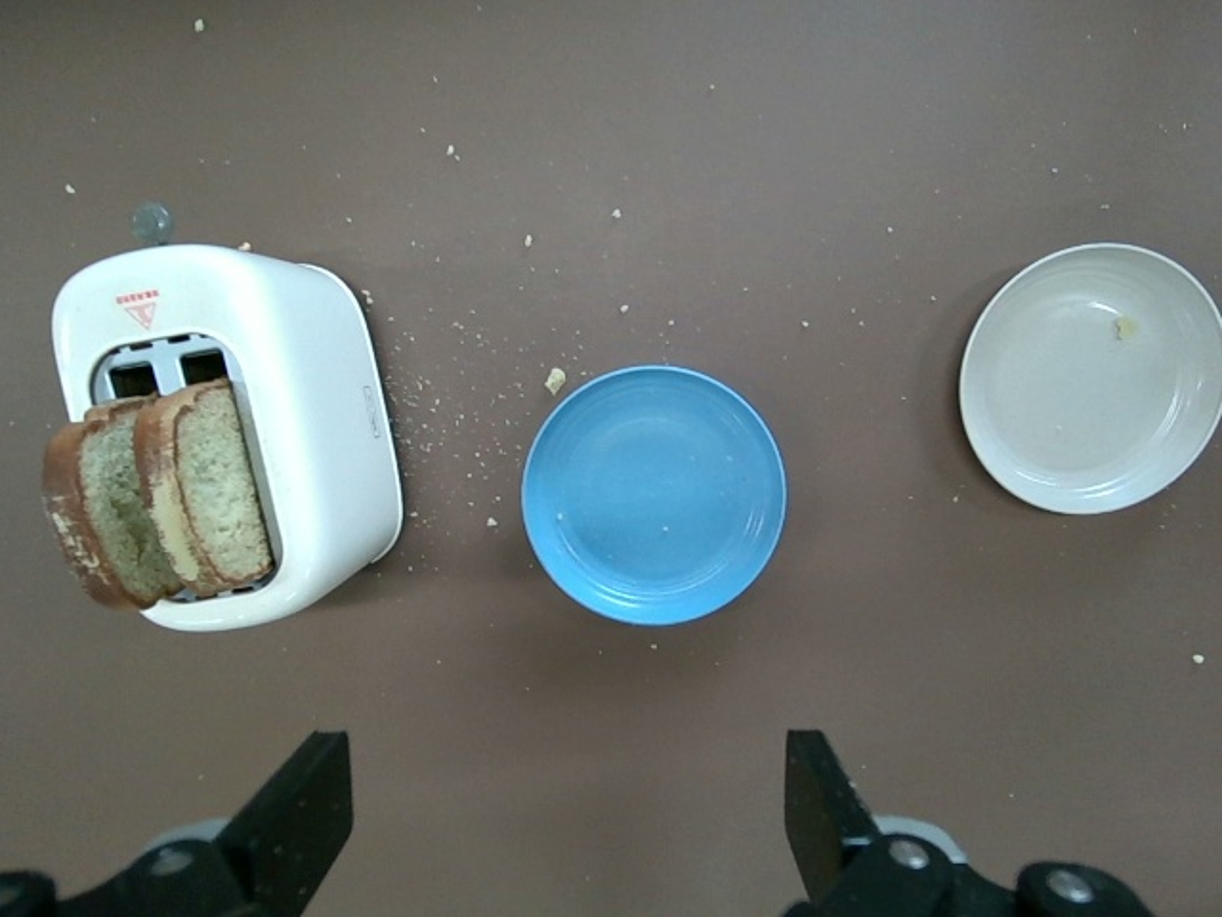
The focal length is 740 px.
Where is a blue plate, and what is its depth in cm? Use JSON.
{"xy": [653, 497], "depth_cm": 57.7}
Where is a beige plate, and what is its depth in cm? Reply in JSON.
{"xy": [1091, 377], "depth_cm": 55.3}
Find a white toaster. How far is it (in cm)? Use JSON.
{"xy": [316, 383], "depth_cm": 44.7}
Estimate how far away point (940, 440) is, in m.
0.570
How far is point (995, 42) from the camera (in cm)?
52.7
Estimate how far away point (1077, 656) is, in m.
0.596
